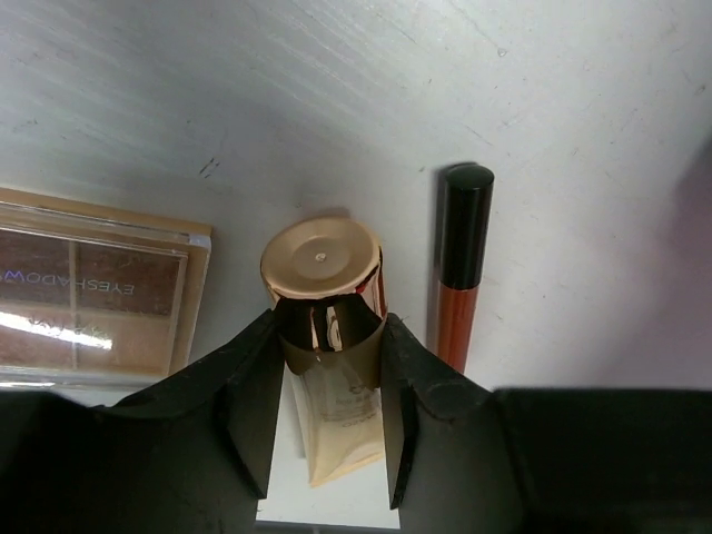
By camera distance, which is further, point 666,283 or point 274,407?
point 666,283

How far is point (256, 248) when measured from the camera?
0.435ft

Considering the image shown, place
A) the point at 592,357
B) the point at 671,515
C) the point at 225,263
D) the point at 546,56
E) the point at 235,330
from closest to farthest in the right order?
the point at 671,515 → the point at 546,56 → the point at 225,263 → the point at 235,330 → the point at 592,357

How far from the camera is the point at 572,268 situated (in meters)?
0.17

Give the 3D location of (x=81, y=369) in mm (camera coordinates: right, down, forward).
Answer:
(-89, 33, 145)

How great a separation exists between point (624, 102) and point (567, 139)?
0.02m

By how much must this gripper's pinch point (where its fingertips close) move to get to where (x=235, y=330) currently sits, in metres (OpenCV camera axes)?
(-0.034, 0.004, 0.005)

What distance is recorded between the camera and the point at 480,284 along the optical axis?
15.2 centimetres

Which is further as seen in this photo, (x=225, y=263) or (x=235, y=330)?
(x=235, y=330)

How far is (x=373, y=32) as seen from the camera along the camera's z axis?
3.90 inches

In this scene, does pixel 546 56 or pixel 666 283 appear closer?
pixel 546 56

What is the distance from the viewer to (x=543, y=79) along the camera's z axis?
0.11 metres

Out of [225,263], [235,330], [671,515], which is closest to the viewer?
[671,515]

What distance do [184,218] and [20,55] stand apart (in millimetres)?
49

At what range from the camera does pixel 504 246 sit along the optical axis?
0.497 feet

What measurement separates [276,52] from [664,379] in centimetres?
26.6

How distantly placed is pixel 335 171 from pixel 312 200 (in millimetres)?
11

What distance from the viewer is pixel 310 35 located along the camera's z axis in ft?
0.32

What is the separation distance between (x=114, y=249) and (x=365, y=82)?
7.9 centimetres

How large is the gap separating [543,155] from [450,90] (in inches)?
1.53

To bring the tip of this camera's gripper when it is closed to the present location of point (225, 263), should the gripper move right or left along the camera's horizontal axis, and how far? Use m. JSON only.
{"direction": "left", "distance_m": 0.032}

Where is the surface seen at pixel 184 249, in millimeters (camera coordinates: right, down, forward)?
(-45, -6, 120)

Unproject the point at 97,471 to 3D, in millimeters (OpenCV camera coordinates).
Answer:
(-26, 21, 45)

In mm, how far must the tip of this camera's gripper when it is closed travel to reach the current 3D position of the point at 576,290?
102

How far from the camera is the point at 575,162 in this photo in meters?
0.13

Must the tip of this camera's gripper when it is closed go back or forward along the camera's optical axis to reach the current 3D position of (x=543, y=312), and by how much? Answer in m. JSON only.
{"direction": "forward", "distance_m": 0.031}

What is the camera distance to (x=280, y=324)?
0.413 ft
